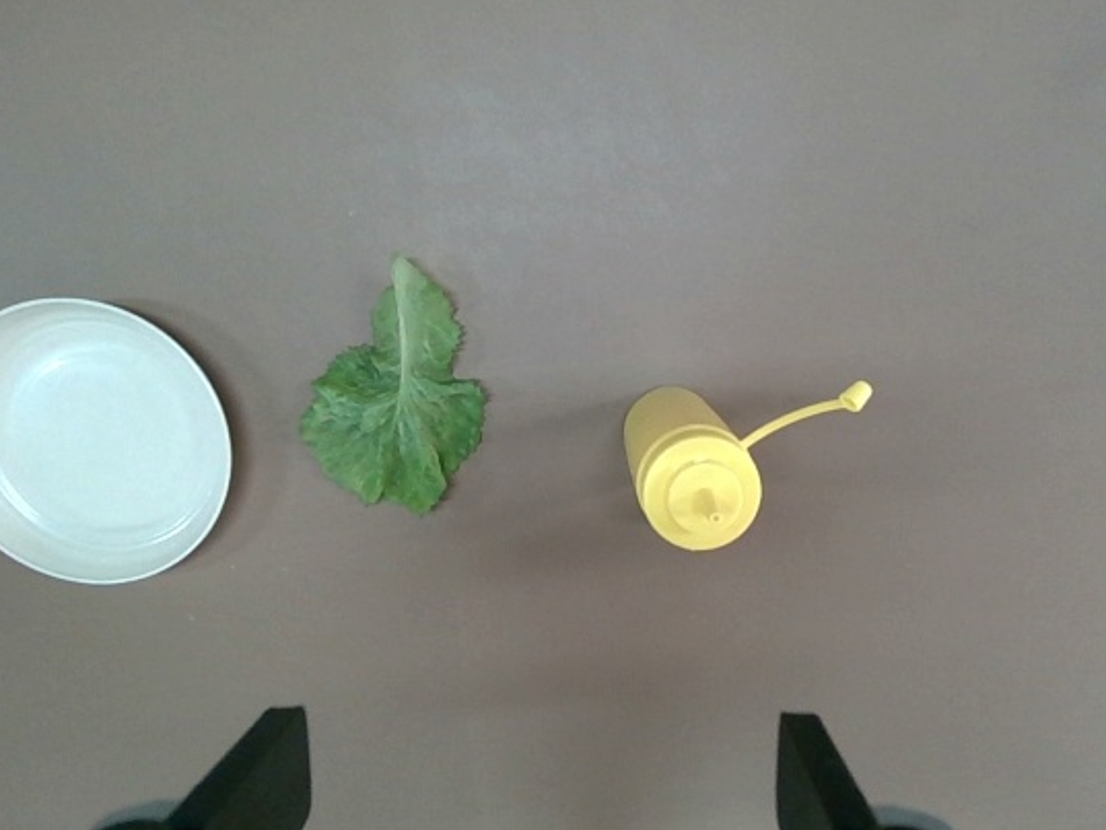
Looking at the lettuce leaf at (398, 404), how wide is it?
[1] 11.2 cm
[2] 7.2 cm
1
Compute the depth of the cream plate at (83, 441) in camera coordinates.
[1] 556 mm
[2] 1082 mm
1
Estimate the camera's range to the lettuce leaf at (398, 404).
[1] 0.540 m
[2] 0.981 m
1
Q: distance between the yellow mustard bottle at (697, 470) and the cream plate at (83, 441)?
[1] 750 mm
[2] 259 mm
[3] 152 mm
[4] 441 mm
4
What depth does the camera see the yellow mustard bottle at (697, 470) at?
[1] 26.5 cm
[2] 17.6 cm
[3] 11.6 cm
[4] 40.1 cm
4
